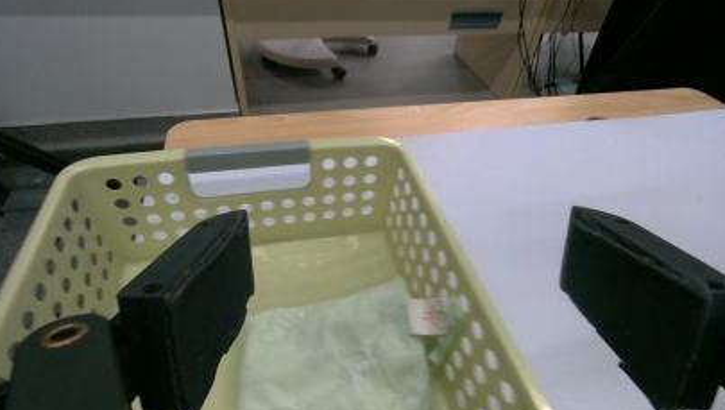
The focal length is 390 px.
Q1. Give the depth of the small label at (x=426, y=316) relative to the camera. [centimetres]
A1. 22.1 centimetres

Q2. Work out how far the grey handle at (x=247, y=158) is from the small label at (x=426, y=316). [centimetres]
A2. 14.9 centimetres

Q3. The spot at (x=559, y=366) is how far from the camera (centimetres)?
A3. 24.8 centimetres

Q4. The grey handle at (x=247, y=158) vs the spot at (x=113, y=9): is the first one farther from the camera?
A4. no

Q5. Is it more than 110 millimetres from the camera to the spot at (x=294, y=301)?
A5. yes

